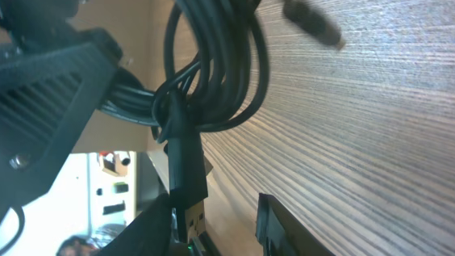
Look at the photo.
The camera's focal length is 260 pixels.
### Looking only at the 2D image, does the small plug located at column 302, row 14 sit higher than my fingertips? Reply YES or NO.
YES.

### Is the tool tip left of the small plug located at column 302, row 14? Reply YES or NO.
YES

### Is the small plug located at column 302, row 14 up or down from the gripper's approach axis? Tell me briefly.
The gripper should go up.

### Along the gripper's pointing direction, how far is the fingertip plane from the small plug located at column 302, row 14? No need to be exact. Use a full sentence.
The approach depth from the fingertips to the small plug located at column 302, row 14 is about 7 in.

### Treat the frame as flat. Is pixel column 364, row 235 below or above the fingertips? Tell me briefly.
Pixel column 364, row 235 appears below the fingertips in the frame.

